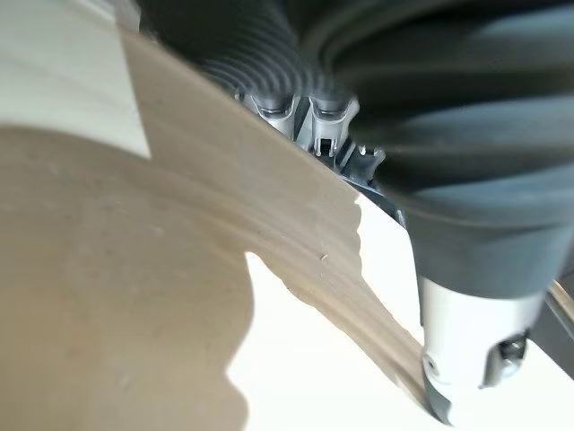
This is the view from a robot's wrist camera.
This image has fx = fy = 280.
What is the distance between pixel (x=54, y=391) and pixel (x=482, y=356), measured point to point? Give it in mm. 114 millimetres.
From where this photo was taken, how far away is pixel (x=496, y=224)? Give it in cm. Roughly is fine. 6 centimetres.
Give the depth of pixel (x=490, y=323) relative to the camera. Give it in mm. 72 millimetres.
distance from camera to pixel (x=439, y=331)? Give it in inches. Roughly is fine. 3 inches.
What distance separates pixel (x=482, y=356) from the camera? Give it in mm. 80 millimetres.
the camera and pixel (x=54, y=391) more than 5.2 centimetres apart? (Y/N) Y.
